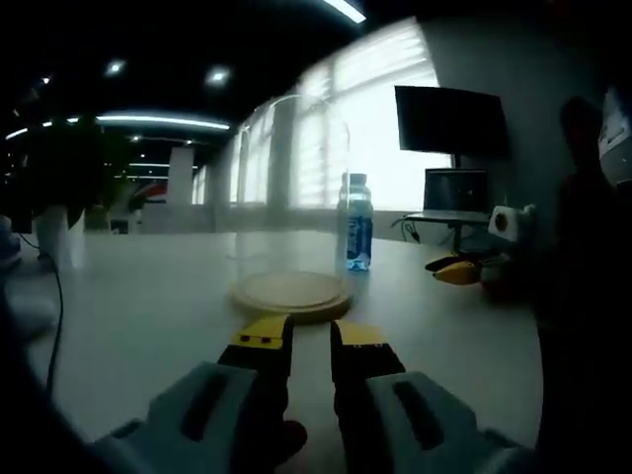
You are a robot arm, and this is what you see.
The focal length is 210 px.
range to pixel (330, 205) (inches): 10
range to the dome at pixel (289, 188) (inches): 9
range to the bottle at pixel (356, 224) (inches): 17
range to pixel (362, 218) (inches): 17
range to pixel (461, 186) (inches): 35
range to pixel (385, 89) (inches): 54
